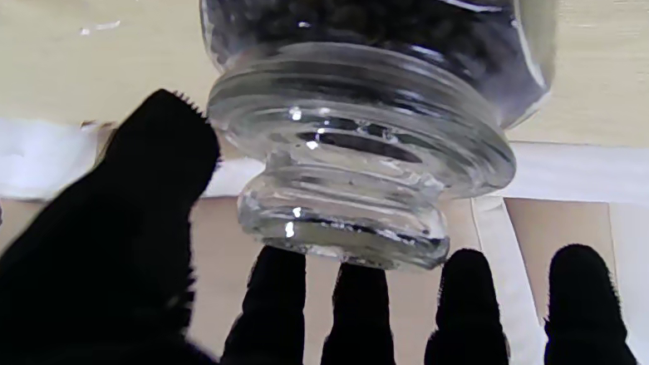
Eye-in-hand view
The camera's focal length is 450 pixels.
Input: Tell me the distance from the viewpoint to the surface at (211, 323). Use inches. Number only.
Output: 20.2
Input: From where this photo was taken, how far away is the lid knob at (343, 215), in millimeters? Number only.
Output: 115
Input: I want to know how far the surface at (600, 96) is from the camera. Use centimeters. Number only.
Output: 33.9
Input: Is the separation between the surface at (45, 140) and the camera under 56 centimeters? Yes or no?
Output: No.
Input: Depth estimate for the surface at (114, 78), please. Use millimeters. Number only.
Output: 553
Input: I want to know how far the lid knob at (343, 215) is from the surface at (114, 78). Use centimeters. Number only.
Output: 52.1
